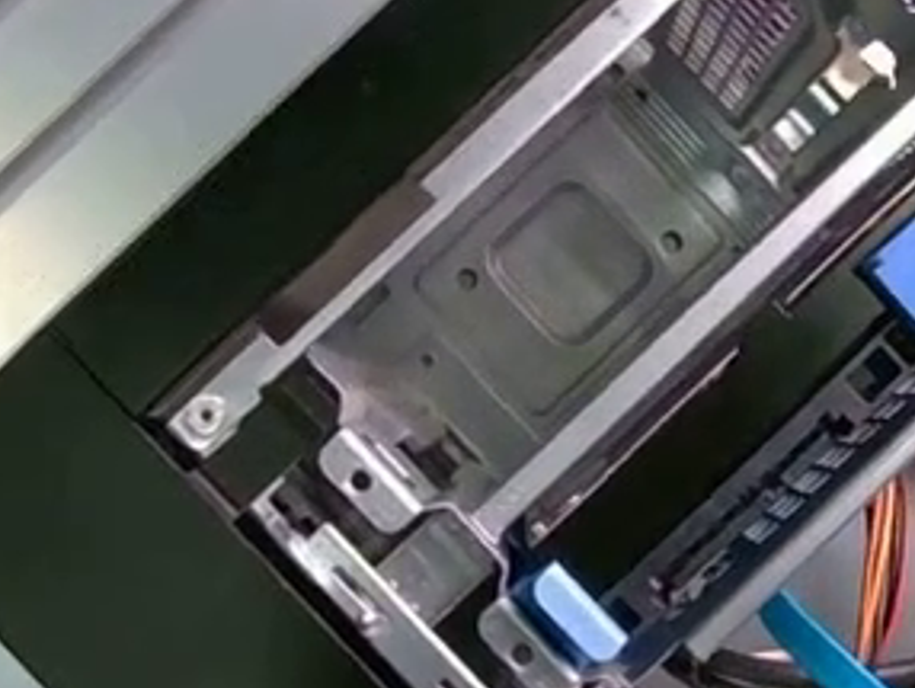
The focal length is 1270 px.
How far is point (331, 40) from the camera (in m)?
0.36
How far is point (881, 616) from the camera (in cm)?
28.3
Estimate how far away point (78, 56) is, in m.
0.35
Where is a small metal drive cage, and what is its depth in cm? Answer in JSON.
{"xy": [558, 267], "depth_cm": 35.1}
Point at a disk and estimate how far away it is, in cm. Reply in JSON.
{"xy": [814, 491], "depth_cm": 20.5}
